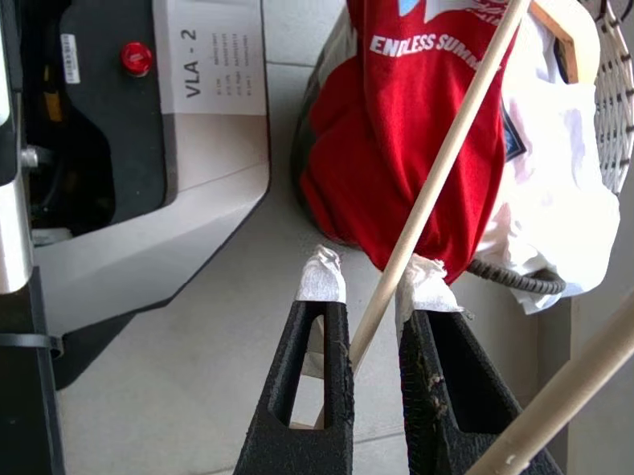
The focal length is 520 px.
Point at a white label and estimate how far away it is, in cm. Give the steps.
Pixel: (68, 45)
Opposite edges: (67, 34), (73, 83)
Size in the image = √((73 - 67)² + (83 - 34)²) = 49 px
Physical size ≈ 4.2 cm
Distance = focal length × physical size / size in the image = 520 × 4.2 / 49 = 44.6 cm
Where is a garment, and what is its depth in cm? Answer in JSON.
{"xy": [393, 87], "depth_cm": 40.7}
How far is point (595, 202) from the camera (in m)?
0.537
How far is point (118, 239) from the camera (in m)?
0.469
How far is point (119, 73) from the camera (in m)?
0.463
